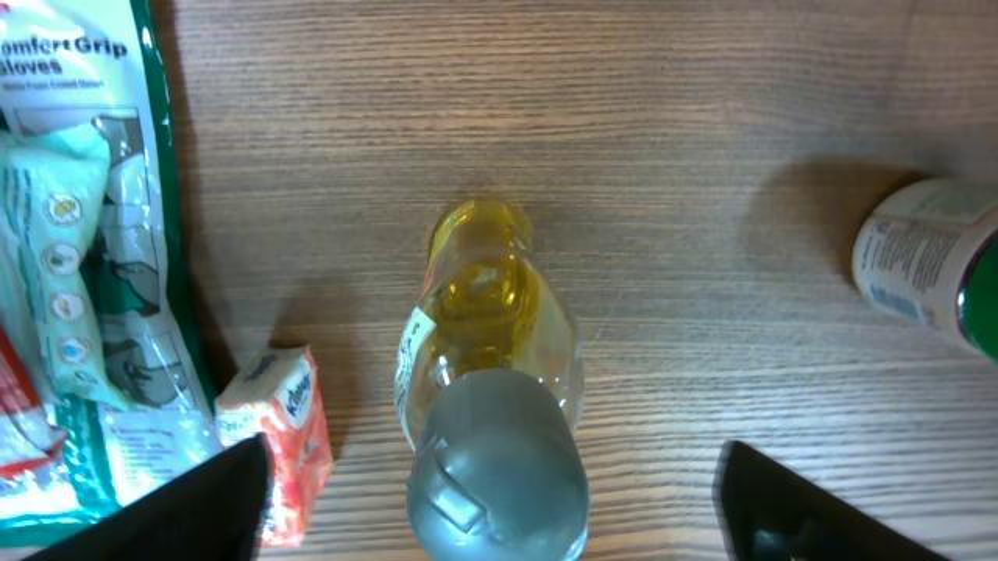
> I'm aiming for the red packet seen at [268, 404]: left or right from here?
Left.
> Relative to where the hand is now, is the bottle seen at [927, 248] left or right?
Right.
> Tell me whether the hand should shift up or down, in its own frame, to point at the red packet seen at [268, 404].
Down.
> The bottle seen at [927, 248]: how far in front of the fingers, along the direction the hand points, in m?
0.119 metres.
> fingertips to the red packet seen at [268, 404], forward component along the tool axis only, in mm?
87 millimetres.
